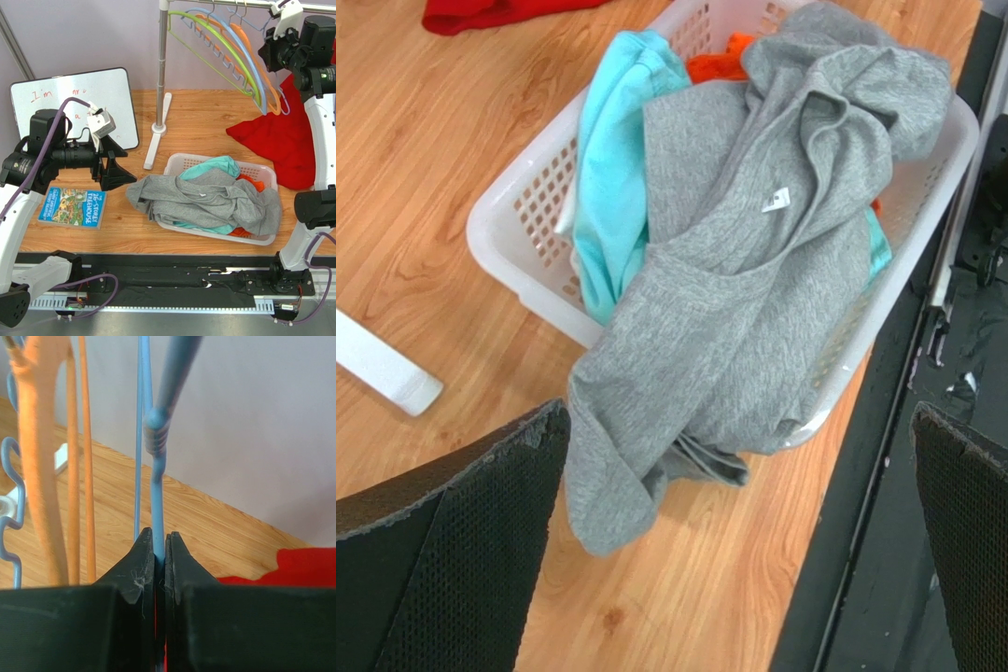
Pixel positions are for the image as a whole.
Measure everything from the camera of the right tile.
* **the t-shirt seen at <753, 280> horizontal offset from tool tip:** 0.2 inches right
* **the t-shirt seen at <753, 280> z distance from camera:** 13.6 inches
